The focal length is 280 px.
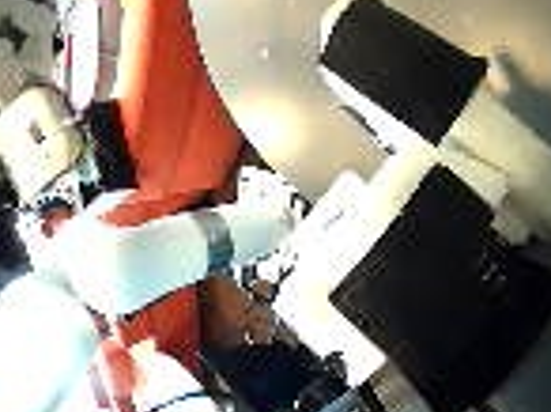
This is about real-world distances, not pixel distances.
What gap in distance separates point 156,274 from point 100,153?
819 mm

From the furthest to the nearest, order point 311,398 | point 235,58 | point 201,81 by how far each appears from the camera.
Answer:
point 201,81 → point 235,58 → point 311,398

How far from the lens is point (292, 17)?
0.309 metres

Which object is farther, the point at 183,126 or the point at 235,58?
the point at 183,126

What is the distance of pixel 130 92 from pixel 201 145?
37.7 centimetres

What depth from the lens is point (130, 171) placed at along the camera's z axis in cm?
97.5

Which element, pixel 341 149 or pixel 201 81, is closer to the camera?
pixel 341 149

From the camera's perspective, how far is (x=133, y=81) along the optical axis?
0.856 m

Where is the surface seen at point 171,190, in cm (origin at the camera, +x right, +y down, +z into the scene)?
(-46.0, -6.5, 121.8)

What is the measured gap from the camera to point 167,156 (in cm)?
107.0

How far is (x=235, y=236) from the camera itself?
38.7 cm

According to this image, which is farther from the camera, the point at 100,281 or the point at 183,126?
the point at 183,126

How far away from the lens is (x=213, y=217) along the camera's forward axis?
381 millimetres

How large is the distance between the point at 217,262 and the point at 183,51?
0.809 metres

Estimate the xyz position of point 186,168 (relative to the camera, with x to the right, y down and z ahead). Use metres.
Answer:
(-0.379, -0.163, 1.187)

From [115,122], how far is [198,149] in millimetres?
366

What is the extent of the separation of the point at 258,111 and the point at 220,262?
211 mm

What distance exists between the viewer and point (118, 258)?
26.7cm

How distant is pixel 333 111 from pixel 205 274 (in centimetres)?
25.5

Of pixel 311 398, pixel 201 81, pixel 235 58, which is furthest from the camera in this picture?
pixel 201 81

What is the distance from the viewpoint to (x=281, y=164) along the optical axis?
1.221ft

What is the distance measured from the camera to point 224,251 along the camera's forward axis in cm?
37.4

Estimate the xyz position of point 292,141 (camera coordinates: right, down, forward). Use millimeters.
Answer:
(23, -79, 354)
